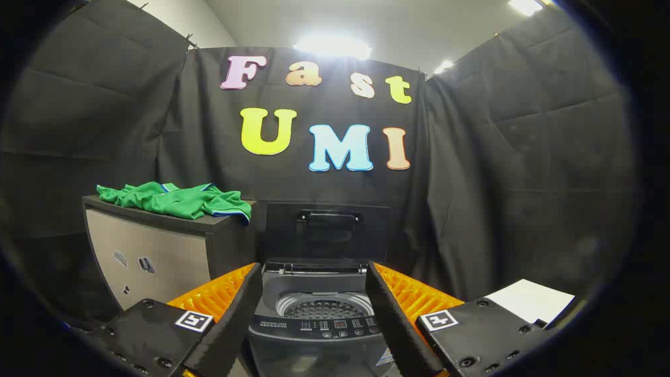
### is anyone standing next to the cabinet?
no, nobody's there

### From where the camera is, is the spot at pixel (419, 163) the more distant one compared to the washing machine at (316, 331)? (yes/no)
yes

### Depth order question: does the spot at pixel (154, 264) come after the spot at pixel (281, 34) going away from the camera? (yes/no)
no

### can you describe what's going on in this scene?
a gripper with two orange fingers is facing a dark top-loading washing machine with its lid open. a green cloth with blue edging lies on a cabinet to the left, and black curtains hang all around. colorful letters on the back curtain spell out "fast umi".

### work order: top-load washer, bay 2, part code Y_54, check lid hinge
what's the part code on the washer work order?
Y_54

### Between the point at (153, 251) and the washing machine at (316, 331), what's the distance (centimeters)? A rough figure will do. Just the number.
35

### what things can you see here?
a washing machine, a green cloth on a cabinet, black curtains, colorful letters, ceiling lights and a gripper with orange fingers.

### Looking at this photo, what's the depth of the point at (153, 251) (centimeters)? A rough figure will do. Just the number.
26

